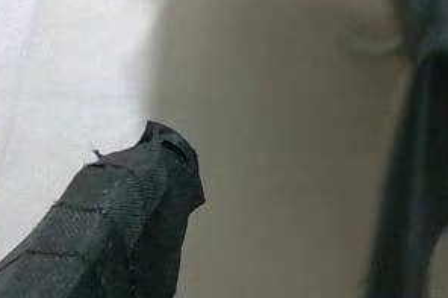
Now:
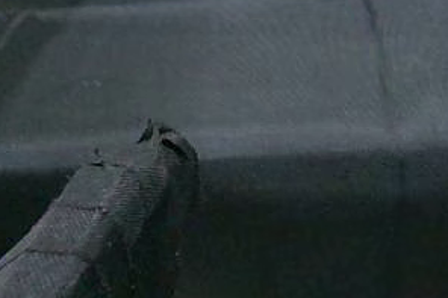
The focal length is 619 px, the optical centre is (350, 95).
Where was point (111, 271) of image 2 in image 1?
on the gripper
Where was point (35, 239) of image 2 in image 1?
on the gripper
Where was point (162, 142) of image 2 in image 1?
on the gripper
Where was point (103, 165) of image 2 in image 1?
on the gripper
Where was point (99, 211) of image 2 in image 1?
on the gripper
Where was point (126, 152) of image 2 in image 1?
on the gripper
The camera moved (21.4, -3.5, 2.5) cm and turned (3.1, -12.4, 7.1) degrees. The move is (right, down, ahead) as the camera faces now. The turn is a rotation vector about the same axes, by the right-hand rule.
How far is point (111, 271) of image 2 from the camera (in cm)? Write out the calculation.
In image 1: it moves with the camera, so can't triangulate
Depth by eye ≈ 7.0 cm
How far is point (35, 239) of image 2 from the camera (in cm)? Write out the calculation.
In image 1: it moves with the camera, so can't triangulate
Depth by eye ≈ 7.0 cm
